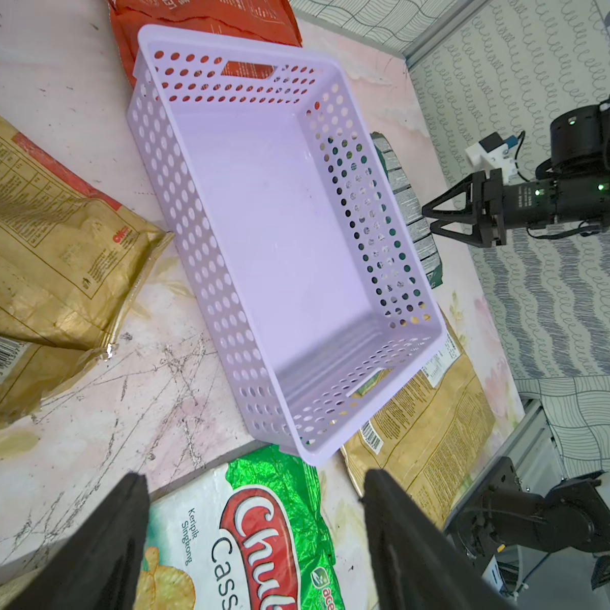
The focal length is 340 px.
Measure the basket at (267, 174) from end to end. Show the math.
Real size ≈ 34.1 cm
Endpoints: (211, 34), (364, 423)
Size in the image = sqrt((364 - 211)^2 + (423 - 34)^2) = 418 px
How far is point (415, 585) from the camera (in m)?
0.068
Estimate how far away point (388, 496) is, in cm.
8.2
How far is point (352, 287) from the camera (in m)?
0.451
